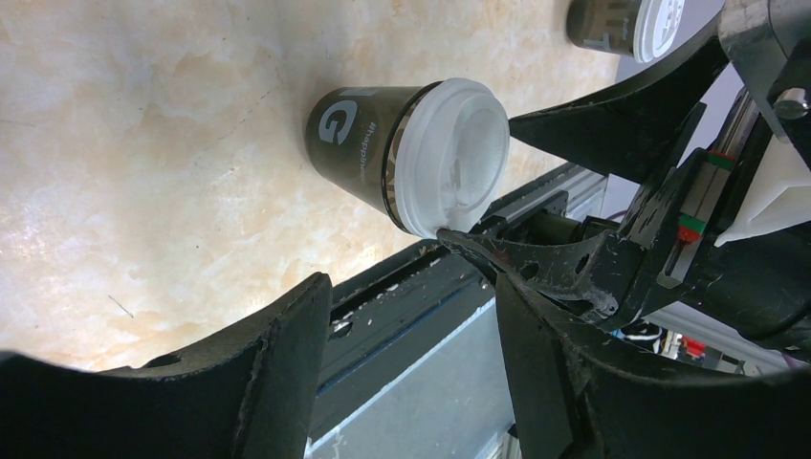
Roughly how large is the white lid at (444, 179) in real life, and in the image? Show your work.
Physical size ~ 8.6 cm
Endpoints: (427, 237), (475, 82)
Size in pixels = sqrt((475 - 427)**2 + (237 - 82)**2) = 162 px
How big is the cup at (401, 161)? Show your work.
Physical size ~ 11.9 cm
Endpoints: (317, 169), (506, 152)
Size in pixels = sqrt((506 - 317)**2 + (169 - 152)**2) = 190 px
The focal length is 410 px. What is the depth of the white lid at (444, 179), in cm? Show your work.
Depth = focal length * physical size / size in pixels = 410 * 8.6 / 162 = 21.8 cm
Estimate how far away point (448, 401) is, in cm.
57.0
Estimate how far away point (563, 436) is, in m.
0.083
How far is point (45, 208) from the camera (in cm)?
18.6
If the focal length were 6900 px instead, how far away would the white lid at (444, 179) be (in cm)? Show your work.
Depth = focal length * physical size / size in pixels = 6900 * 8.6 / 162 = 366.3 cm
